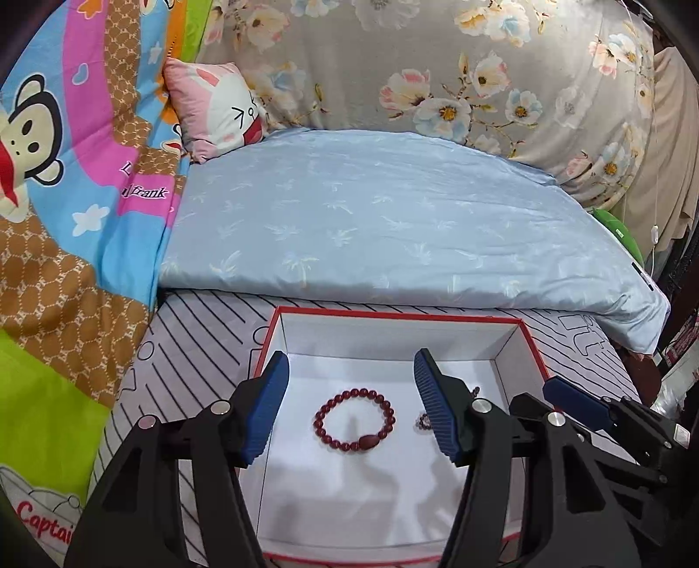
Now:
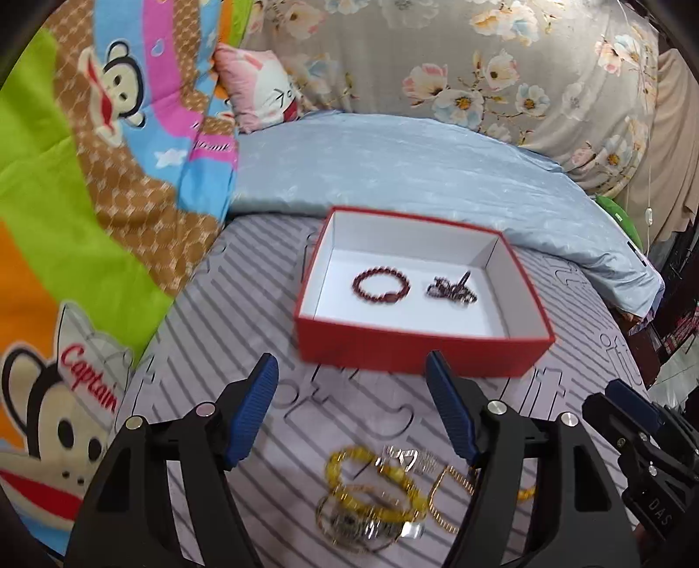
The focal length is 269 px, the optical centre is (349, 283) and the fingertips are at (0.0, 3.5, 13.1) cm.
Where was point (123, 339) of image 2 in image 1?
[62, 487]
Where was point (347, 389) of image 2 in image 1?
out of view
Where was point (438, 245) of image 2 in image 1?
[435, 344]
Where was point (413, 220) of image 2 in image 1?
[397, 319]
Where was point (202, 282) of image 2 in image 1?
[127, 407]
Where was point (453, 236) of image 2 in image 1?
[455, 331]
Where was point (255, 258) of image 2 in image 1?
[188, 371]
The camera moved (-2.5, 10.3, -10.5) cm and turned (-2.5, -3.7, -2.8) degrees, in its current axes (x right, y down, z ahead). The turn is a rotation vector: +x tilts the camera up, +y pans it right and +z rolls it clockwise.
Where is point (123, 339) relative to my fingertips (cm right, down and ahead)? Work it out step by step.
Same point in image 1: (62, 487)
Lens distortion: too large to triangulate
Estimated depth ≈ 19.2 cm
Right of the camera ≈ -22.4 cm
Down from the camera ≈ 5.5 cm
Offset = (right, down, depth) - fingertips = (-22.4, 5.5, 19.2) - (0.0, 3.5, 13.1) = (-22.4, 2.0, 6.1) cm
Between the fingers? no
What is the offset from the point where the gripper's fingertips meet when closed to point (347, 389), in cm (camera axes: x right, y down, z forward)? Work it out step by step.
Same point in image 1: out of view, so can't triangulate
Estimated depth ≈ 21.8 cm
Right of the camera ≈ -0.2 cm
Down from the camera ≈ 9.1 cm
Offset = (right, down, depth) - fingertips = (-0.2, 9.1, 21.8) - (0.0, 3.5, 13.1) = (-0.2, 5.6, 8.7) cm
Between the fingers? no
